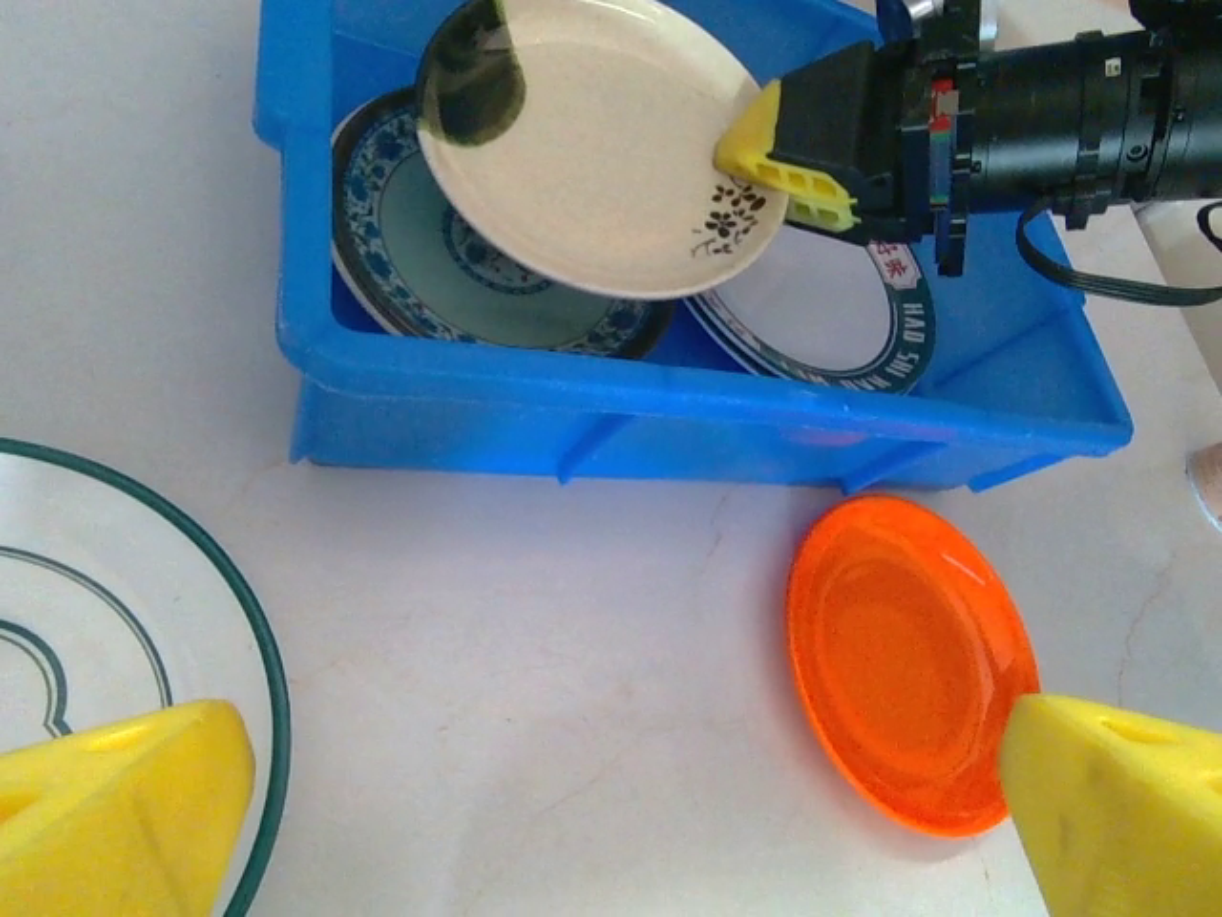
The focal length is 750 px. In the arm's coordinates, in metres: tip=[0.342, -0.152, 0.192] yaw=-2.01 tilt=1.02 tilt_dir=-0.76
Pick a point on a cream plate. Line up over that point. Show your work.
Cream plate: at (592, 144)
Where the gripper would land: (363, 811)
Offset right in the image: about 0.040 m
Offset up in the image: about 0.241 m
Image right, in the arm's axes = (cos(yaw), sin(yaw)) = (cos(-2.01), sin(-2.01)) = (-0.425, -0.905)
Image up, in the arm's axes = (-sin(yaw), cos(yaw)) = (0.905, -0.425)
Move = offset right * image right + offset up * image up = 0.040 * (-0.425, -0.905) + 0.241 * (0.905, -0.425) = (0.201, -0.139) m
Target = tip + move = (0.342, -0.152) + (0.201, -0.139) = (0.543, -0.291) m
Distance to move = sqrt(0.201^2 + (-0.139)^2) = 0.244 m
Lined up before moving (within 0.02 m)? 0.244 >= 0.02, so no
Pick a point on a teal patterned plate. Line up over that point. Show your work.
Teal patterned plate: at (411, 247)
Where the gripper would land: (363, 811)
Offset right in the image: about -0.017 m, after correcting for the viewing angle (in raw pixels, the point is right of the landing spot)
Offset up in the image: about 0.200 m
Image right, in the arm's axes = (cos(yaw), sin(yaw)) = (cos(-2.01), sin(-2.01)) = (-0.425, -0.905)
Image up, in the arm's axes = (-sin(yaw), cos(yaw)) = (0.905, -0.425)
Move = offset right * image right + offset up * image up = -0.017 * (-0.425, -0.905) + 0.200 * (0.905, -0.425) = (0.188, -0.070) m
Target = tip + move = (0.342, -0.152) + (0.188, -0.070) = (0.530, -0.222) m
Distance to move = sqrt(0.188^2 + (-0.070)^2) = 0.201 m
Lined up before moving (within 0.02 m)? 0.201 >= 0.02, so no
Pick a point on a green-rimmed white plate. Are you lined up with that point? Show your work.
Green-rimmed white plate: at (134, 612)
Where the gripper would land: (363, 811)
Offset right in the image: about -0.074 m
Offset up in the image: about 0.050 m
Image right, in the arm's axes = (cos(yaw), sin(yaw)) = (cos(-2.01), sin(-2.01)) = (-0.425, -0.905)
Image up, in the arm's axes = (-sin(yaw), cos(yaw)) = (0.905, -0.425)
Move = offset right * image right + offset up * image up = -0.074 * (-0.425, -0.905) + 0.050 * (0.905, -0.425) = (0.077, 0.046) m
Target = tip + move = (0.342, -0.152) + (0.077, 0.046) = (0.419, -0.106) m
Distance to move = sqrt(0.077^2 + 0.046^2) = 0.090 m
Lined up (within 0.02 m)? 0.090 >= 0.02, so no
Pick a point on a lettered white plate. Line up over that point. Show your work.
Lettered white plate: at (841, 327)
Where the gripper would land: (363, 811)
Offset right in the image: about 0.207 m
Offset up in the image: about 0.237 m
Image right, in the arm's axes = (cos(yaw), sin(yaw)) = (cos(-2.01), sin(-2.01)) = (-0.425, -0.905)
Image up, in the arm's axes = (-sin(yaw), cos(yaw)) = (0.905, -0.425)
Move = offset right * image right + offset up * image up = 0.207 * (-0.425, -0.905) + 0.237 * (0.905, -0.425) = (0.127, -0.288) m
Target = tip + move = (0.342, -0.152) + (0.127, -0.288) = (0.469, -0.440) m
Distance to move = sqrt(0.127^2 + (-0.288)^2) = 0.315 m
Lined up before moving (within 0.02 m)? 0.315 >= 0.02, so no
